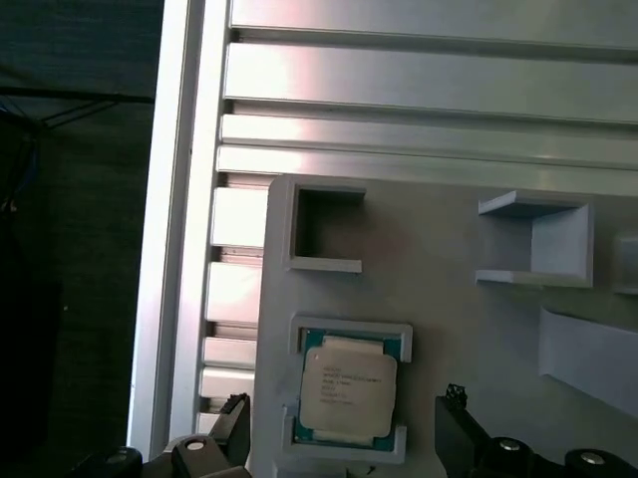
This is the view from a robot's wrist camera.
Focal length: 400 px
the spot at column 537, row 244 or the spot at column 62, row 435 farther away - the spot at column 62, row 435
the spot at column 477, row 66 distance from lens - 20.8 cm
true distance the spot at column 99, row 370 to the spot at column 477, row 66 - 116.2 cm
